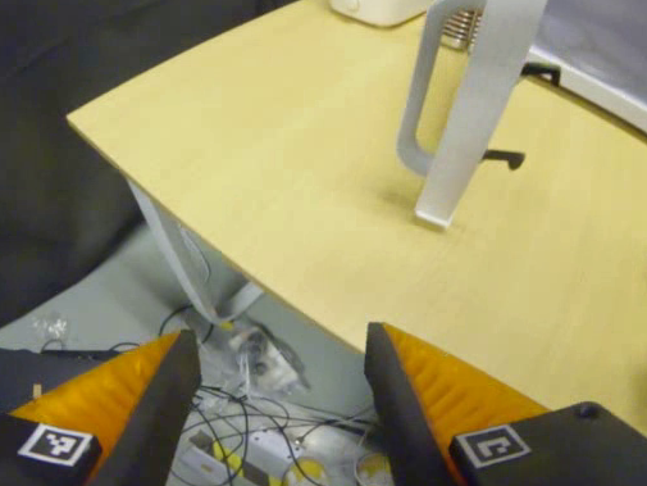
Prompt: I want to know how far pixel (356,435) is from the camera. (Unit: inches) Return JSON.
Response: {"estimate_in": 36}

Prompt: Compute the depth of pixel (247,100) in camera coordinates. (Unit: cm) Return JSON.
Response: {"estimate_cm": 44}

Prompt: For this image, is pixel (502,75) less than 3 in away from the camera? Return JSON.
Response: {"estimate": false}

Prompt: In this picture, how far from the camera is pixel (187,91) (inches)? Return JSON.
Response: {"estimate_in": 17}

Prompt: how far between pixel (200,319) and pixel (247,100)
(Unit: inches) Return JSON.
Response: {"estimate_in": 31}

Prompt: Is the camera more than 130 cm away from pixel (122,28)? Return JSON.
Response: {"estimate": false}

